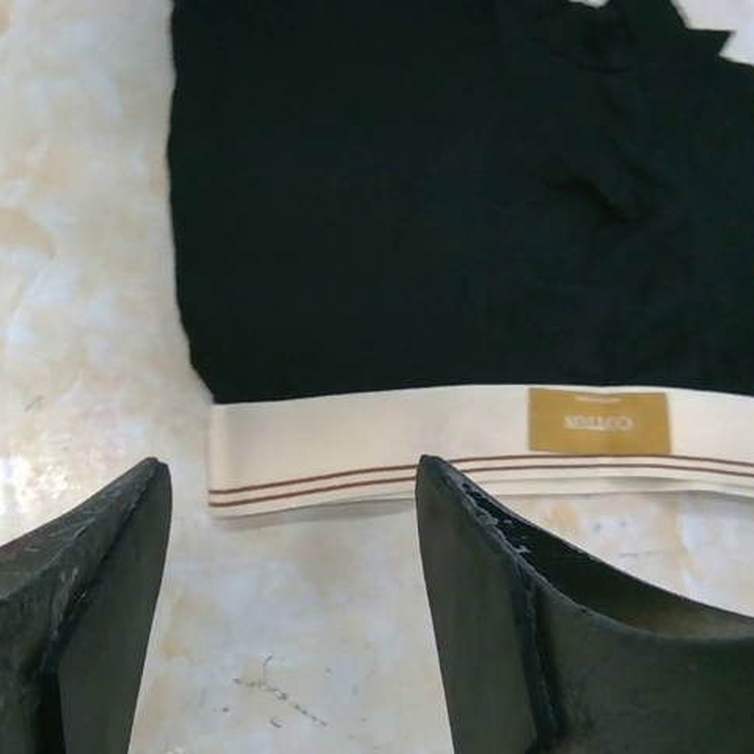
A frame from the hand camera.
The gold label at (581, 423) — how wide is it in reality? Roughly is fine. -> approx. 0.02 m
